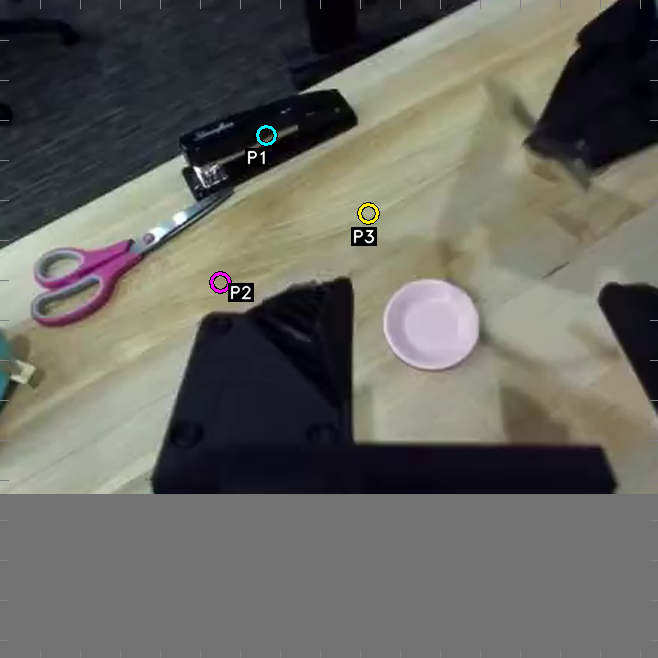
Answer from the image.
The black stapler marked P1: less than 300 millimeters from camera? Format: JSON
{"value": false}
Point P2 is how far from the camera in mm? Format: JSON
{"value_mm": 505}
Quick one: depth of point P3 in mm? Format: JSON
{"value_mm": 523}
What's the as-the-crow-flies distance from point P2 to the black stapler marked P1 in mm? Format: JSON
{"value_mm": 147}
